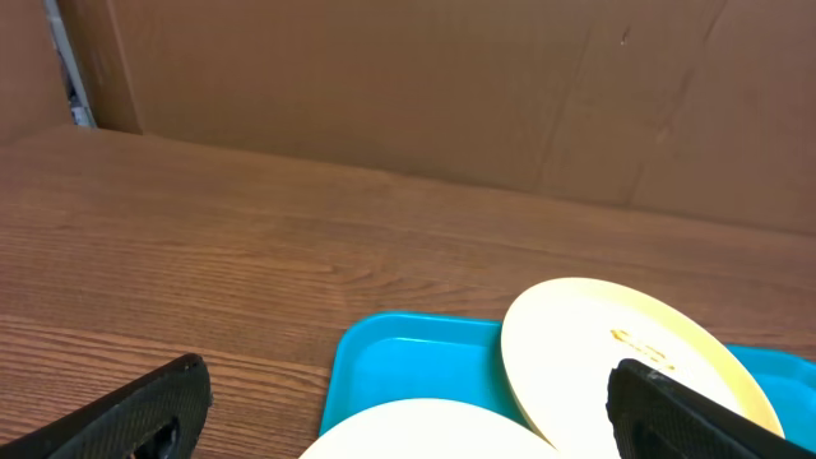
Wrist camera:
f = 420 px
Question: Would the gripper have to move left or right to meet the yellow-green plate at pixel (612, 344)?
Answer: right

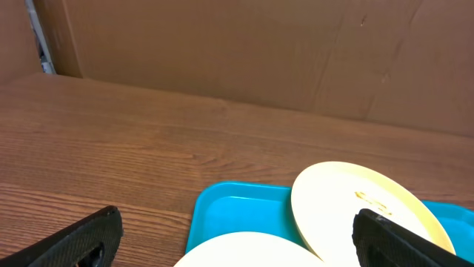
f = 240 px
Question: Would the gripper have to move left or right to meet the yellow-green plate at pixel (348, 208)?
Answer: right

